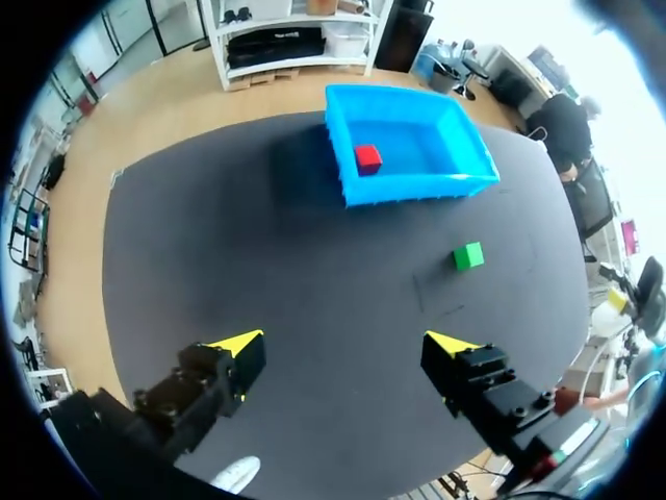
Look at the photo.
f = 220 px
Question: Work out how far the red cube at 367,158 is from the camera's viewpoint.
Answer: 254mm

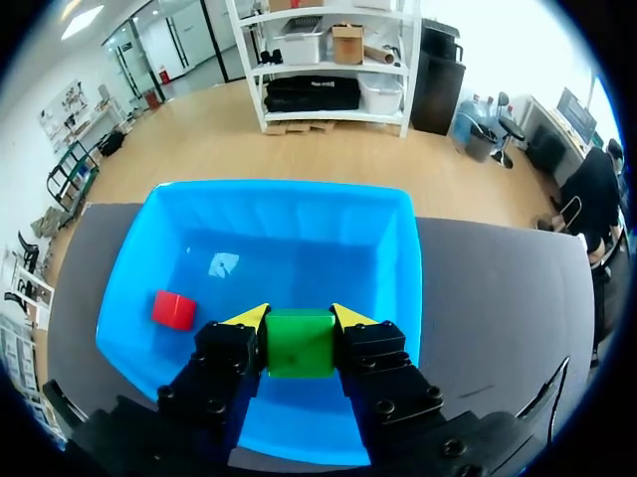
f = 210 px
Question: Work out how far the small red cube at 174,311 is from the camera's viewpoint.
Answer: 142mm

